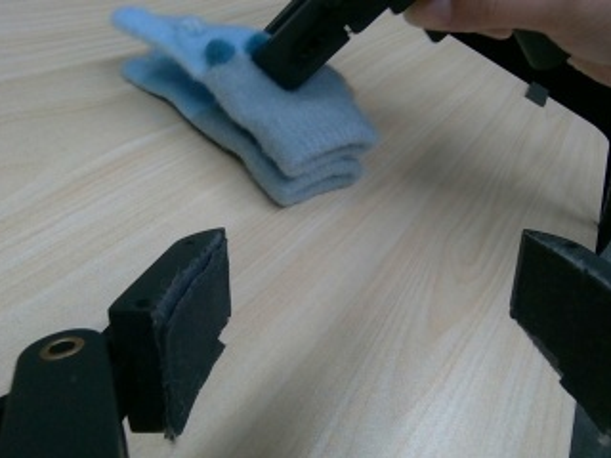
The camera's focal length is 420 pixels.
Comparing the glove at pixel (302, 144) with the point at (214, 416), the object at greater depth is the glove at pixel (302, 144).
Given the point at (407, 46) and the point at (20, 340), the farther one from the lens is the point at (407, 46).
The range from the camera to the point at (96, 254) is 0.16 meters.
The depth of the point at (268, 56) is 0.18 meters.
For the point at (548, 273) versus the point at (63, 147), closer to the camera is the point at (548, 273).
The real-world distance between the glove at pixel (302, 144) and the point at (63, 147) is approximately 0.10 meters.
